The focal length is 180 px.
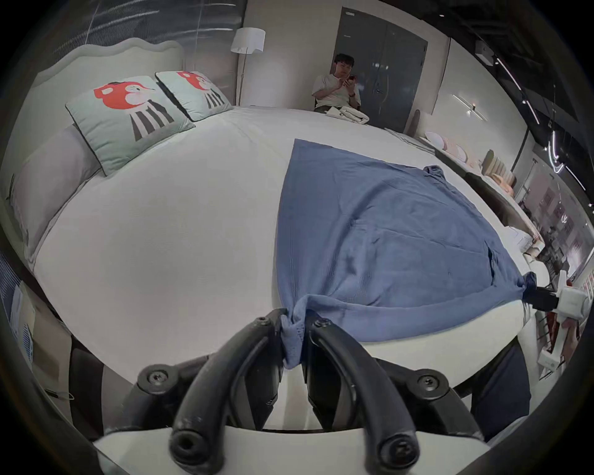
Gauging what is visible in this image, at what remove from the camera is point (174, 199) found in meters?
0.226

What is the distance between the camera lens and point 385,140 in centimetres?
72.1

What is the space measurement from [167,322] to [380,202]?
33.7 centimetres

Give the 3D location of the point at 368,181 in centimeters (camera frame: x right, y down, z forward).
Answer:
(14.1, -11.0, 32.1)

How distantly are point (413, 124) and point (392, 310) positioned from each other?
334.2 cm

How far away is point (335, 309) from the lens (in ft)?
0.477

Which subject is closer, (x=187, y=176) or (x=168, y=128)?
(x=187, y=176)

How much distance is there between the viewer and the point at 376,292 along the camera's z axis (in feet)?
0.547

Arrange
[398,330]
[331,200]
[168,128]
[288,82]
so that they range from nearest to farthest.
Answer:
[398,330], [331,200], [168,128], [288,82]

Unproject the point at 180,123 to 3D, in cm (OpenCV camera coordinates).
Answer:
(-42.3, -41.2, 45.4)

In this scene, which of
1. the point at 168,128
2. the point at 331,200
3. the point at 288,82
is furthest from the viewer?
the point at 288,82

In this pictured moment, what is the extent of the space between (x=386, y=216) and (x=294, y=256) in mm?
170

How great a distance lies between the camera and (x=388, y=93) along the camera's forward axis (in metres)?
1.918

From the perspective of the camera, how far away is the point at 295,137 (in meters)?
0.481

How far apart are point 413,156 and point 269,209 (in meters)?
0.772

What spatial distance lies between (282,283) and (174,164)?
1.156 ft

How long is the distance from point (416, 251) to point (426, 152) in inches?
43.76

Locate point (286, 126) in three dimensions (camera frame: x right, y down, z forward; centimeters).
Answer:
(-4.1, -41.5, 57.6)

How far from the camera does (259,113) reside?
774mm

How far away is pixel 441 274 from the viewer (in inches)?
7.46

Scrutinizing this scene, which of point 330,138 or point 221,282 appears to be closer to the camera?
point 221,282

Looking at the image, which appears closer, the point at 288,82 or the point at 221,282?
the point at 221,282

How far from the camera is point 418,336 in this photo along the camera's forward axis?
13.6 cm
